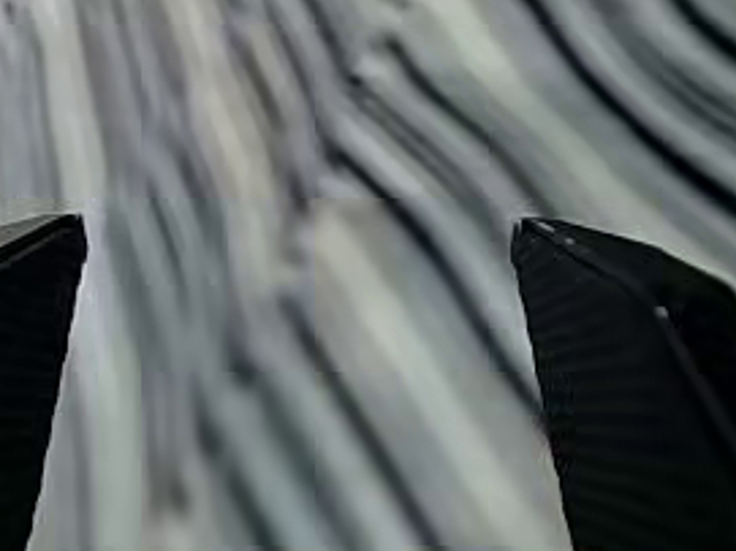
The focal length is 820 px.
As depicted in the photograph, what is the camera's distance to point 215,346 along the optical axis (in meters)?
0.16

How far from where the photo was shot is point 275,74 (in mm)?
182

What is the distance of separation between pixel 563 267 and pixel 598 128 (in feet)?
0.19

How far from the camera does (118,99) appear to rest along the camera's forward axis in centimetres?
20.6

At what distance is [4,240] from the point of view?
83 mm

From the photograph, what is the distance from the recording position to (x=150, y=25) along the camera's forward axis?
21.4 cm

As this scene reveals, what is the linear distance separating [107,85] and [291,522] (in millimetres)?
131

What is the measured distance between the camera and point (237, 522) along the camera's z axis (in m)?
0.14

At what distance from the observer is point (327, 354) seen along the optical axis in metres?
0.14

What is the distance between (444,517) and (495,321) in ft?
0.10

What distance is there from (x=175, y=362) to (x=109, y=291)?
0.03 metres

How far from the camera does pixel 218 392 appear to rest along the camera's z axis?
0.15 m

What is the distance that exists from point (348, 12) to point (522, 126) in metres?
0.06

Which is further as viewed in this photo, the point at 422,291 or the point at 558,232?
the point at 422,291

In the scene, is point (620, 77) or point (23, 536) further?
point (620, 77)

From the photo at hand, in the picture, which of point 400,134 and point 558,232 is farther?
point 400,134

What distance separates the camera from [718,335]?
6.8cm

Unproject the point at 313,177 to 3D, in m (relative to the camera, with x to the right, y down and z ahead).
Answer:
(-0.011, -0.020, 0.163)

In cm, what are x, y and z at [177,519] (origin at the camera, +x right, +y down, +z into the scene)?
(-3.3, 4.2, 14.4)

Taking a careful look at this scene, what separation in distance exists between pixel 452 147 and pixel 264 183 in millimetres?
41

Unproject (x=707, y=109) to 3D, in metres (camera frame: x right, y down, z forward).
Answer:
(0.054, -0.027, 0.133)
